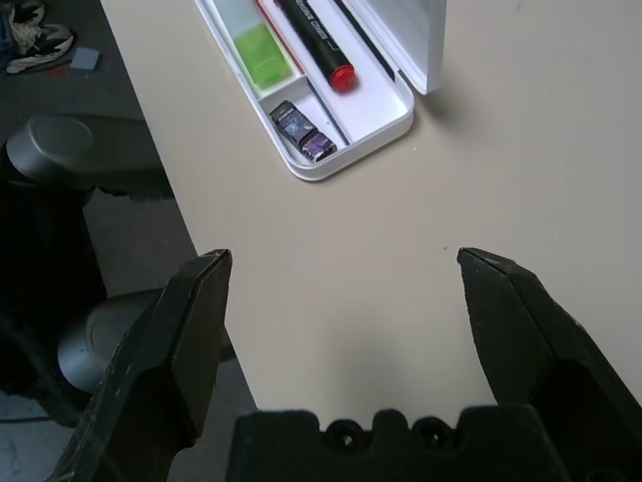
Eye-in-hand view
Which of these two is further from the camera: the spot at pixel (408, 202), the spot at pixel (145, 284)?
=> The spot at pixel (145, 284)
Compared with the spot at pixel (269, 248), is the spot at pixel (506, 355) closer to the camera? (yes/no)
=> Yes
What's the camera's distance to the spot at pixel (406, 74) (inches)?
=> Around 9.3 inches
